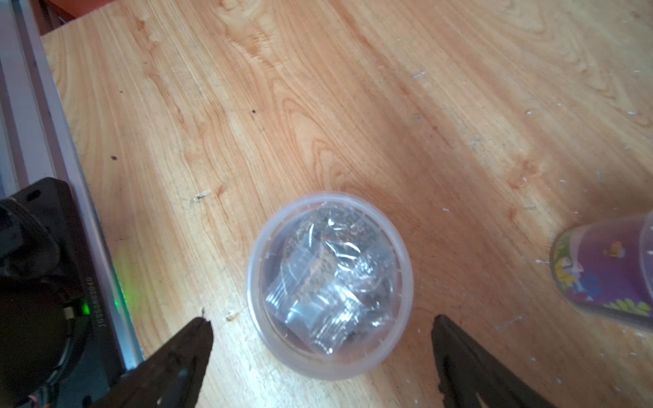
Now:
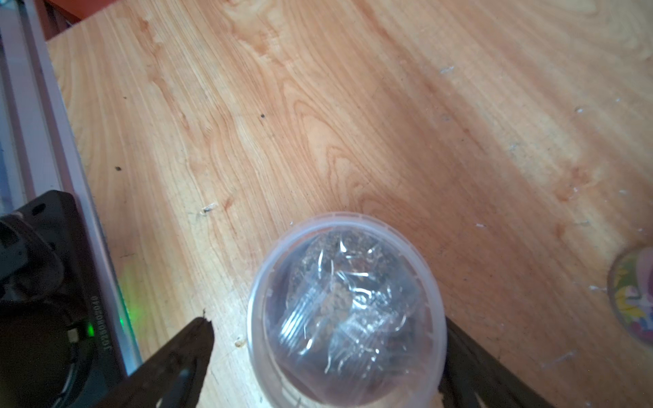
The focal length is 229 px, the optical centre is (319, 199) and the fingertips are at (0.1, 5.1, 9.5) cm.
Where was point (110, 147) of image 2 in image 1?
[106, 138]
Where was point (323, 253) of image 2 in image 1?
[314, 225]
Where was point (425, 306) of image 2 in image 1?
[397, 271]
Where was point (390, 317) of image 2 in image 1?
[368, 279]
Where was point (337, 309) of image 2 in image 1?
[324, 271]
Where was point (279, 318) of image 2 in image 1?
[273, 278]
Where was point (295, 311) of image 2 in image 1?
[288, 273]
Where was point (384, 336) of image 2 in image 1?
[362, 294]
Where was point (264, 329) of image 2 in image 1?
[261, 290]
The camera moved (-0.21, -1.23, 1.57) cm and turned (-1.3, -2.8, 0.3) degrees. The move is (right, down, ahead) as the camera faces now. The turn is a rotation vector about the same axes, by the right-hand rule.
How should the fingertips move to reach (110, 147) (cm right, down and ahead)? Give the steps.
In image 1: (106, 138)
Lens distortion: small
Without the rotation = (106, 138) rotated by (1.3, 2.8, -0.3) degrees = (124, 136)
Shift in x = 124 − 110 = 14 px
Pixels from centre = 124 − 319 = -195 px
Depth = (focal length × move right − pixels from centre × move ahead) / shift = (229 × (-0.21) − (-195) × 1.57) / 14 = (-48.09 − (-306.15)) / 14 = 258.06 / 14 = 18.4 cm
Right of the camera ≈ -16.9 cm
Down from the camera ≈ -3.8 cm
From the fingertips = (right, down, depth) − fingertips = (-16.9, -3.8, 18.4) − (0.1, 5.1, 9.5) = (-17.0, -8.9, 8.9) cm
Between the fingers? no
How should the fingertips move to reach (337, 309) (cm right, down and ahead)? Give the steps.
In image 1: (324, 271)
Lens distortion: small
Without the rotation = (324, 271) rotated by (1.3, 2.8, -0.3) degrees = (336, 265)
Shift in y = 265 − 309 = -44 px
Pixels from centre = 265 − 199 = 66 px
Depth = (focal length × move down − pixels from centre × move ahead) / shift = (229 × (-1.23) − 66 × 1.57) / (-44) = (-281.67 − 103.62) / (-44) = -385.29 / (-44) = 8.8 cm
Right of the camera ≈ 0.7 cm
Down from the camera ≈ 3.9 cm
From the fingertips = (right, down, depth) − fingertips = (0.7, 3.9, 8.8) − (0.1, 5.1, 9.5) = (0.6, -1.2, -0.7) cm
Between the fingers? maybe
